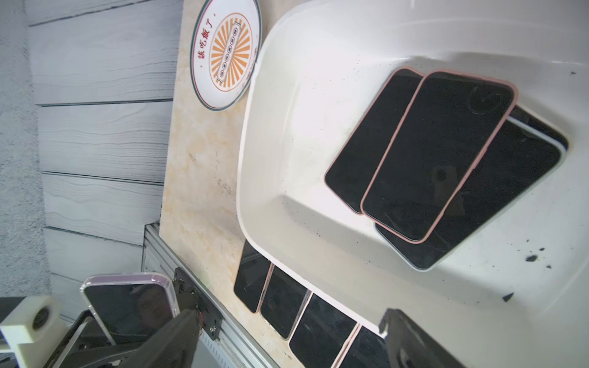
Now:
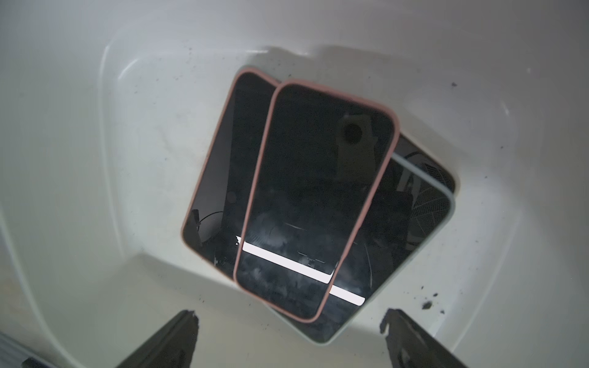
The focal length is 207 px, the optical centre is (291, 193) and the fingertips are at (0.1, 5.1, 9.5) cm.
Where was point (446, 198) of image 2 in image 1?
[557, 149]
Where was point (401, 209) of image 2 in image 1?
[513, 158]
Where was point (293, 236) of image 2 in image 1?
[417, 172]
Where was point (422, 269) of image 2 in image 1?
[529, 221]
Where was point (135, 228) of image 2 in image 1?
[285, 176]
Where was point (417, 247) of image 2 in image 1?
[527, 187]
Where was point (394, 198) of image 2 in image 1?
[510, 147]
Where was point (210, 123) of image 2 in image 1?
[360, 107]
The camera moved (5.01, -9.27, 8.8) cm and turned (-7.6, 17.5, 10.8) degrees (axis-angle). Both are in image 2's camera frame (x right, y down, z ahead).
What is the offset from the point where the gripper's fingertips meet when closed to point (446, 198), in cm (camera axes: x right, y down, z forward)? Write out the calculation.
Match in image 1: (557, 149)
Lens distortion: small
With the camera's turn undone = (557, 149) rotated by (7.6, -17.5, -10.8) degrees = (430, 101)
Shift in y = 101 - 198 = -97 px
Pixels from centre = 101 - 193 = -92 px
Depth = (focal length * move down - pixels from centre * move ahead) / shift = (207 * (-9.27) - (-92) * 8.8) / (-97) = (-1918.89 - (-809.6)) / (-97) = -1109.29 / (-97) = 11.4 cm
Right of the camera = (x - centre x) * depth / focal length = (446 - 291) * 11.4 / 207 = 8.5 cm
Down from the camera = (y - centre y) * depth / focal length = (198 - 193) * 11.4 / 207 = 0.3 cm
From the fingertips = (right, down, depth) - fingertips = (8.5, 0.3, 11.4) - (0.1, 5.1, 9.5) = (8.4, -4.8, 1.9) cm
Between the fingers? no
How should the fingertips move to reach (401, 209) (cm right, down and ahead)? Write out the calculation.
Match in image 1: (513, 158)
Lens distortion: small
With the camera's turn undone = (513, 158) rotated by (7.6, -17.5, -10.8) degrees = (404, 111)
Shift in y = 111 - 209 = -98 px
Pixels from centre = 111 - 193 = -82 px
Depth = (focal length * move down - pixels from centre * move ahead) / shift = (207 * (-9.27) - (-82) * 8.8) / (-98) = (-1918.89 - (-721.6)) / (-98) = -1197.29 / (-98) = 12.2 cm
Right of the camera = (x - centre x) * depth / focal length = (401 - 291) * 12.2 / 207 = 6.5 cm
Down from the camera = (y - centre y) * depth / focal length = (209 - 193) * 12.2 / 207 = 0.9 cm
From the fingertips = (right, down, depth) - fingertips = (6.5, 0.9, 12.2) - (0.1, 5.1, 9.5) = (6.4, -4.2, 2.7) cm
Between the fingers? no
